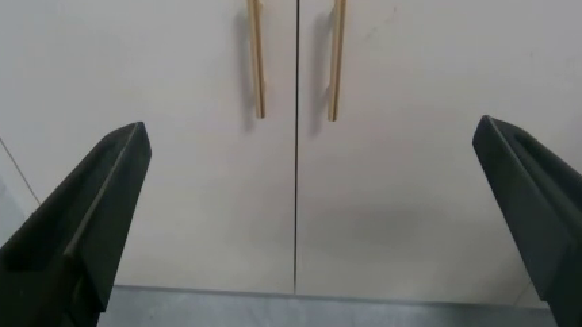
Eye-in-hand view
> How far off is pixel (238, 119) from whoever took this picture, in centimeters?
50.4 centimeters
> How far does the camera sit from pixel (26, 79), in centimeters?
46.8 centimeters
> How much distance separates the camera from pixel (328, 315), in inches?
34.1 inches
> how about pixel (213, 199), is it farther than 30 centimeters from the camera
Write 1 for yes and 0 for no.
1
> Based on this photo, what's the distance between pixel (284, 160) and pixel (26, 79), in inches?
12.1 inches
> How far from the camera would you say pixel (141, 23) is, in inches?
16.5 inches
